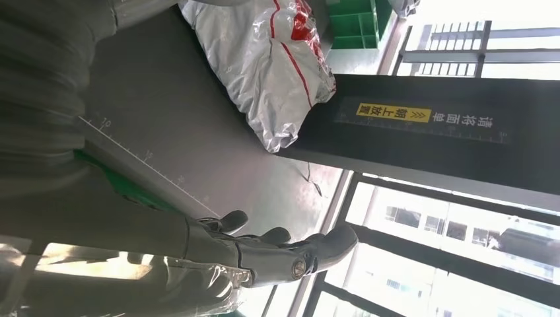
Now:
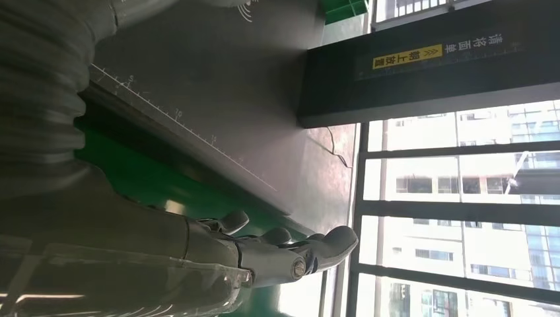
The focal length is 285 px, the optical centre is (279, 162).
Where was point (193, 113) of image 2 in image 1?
[125, 124]
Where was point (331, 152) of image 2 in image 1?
[306, 179]
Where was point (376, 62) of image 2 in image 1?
[361, 108]
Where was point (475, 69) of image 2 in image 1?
[456, 148]
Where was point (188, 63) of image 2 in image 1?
[133, 69]
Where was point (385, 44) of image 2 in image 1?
[376, 91]
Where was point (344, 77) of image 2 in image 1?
[326, 114]
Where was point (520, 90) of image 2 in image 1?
[493, 187]
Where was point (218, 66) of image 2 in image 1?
[174, 77]
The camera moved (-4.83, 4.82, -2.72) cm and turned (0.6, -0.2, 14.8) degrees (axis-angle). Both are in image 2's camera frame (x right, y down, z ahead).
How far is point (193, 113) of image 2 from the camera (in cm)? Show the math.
In image 1: (125, 124)
Lens distortion: small
With the camera's turn undone = (125, 124) rotated by (-0.6, 0.2, -14.8) degrees = (122, 167)
Shift in x = 122 - 193 = -71 px
Pixels from centre = 122 - 279 = -157 px
Depth = (focal length · move right - pixels from centre · move ahead) / shift = (285 · (-4.83) - (-157) · (-2.72)) / (-71) = (-1376.55 - 427.04) / (-71) = -1803.59 / (-71) = 25.4 cm
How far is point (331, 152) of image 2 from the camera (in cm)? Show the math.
In image 1: (306, 179)
Lens distortion: small
With the camera's turn undone = (306, 179) rotated by (-0.6, 0.2, -14.8) degrees = (311, 174)
Shift in y = 174 - 152 = 22 px
Pixels from centre = 174 - 162 = 12 px
Depth = (focal length · move down - pixels from centre · move ahead) / shift = (285 · 4.82 - 12 · (-2.72)) / 22 = (1373.7 - (-32.64)) / 22 = 1406.34 / 22 = 63.9 cm
